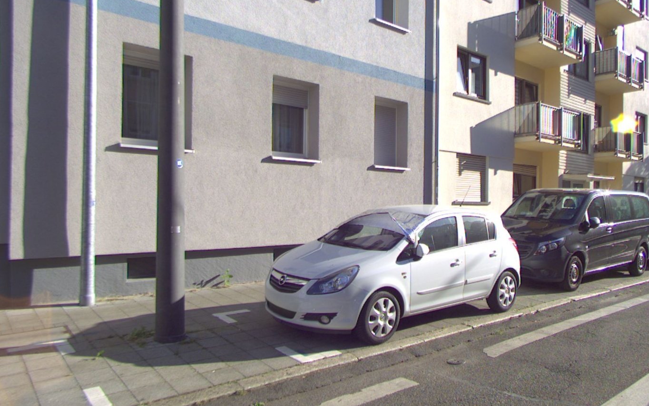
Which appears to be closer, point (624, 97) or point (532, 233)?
point (532, 233)

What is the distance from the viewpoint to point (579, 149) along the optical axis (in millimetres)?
16199

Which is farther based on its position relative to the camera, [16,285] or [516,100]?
[516,100]

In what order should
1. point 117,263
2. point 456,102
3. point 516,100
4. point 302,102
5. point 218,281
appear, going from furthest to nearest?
1. point 516,100
2. point 456,102
3. point 302,102
4. point 218,281
5. point 117,263

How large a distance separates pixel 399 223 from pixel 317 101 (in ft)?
14.0

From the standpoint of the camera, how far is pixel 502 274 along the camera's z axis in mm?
6651

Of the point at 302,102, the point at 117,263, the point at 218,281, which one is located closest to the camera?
the point at 117,263

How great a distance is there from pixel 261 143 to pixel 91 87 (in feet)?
9.21

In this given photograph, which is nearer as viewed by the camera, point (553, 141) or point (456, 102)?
point (456, 102)

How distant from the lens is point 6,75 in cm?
630

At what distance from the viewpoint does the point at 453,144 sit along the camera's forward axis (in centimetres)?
1194

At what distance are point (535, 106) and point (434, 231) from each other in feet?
29.2

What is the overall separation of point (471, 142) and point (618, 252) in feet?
14.9

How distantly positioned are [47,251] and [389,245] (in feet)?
15.0

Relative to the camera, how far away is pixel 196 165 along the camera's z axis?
775 cm

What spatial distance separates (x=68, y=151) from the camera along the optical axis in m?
6.68

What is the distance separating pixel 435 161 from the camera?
444 inches

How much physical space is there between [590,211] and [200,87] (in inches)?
294

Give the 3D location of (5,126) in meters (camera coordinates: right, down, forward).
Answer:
(-4.07, -0.94, 6.31)

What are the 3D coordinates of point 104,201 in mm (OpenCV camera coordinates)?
(-3135, -21, 6973)

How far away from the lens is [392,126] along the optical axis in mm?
10924

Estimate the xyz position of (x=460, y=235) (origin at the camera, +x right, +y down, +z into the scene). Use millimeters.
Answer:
(1814, 413, 6179)

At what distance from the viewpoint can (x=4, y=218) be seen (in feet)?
20.8
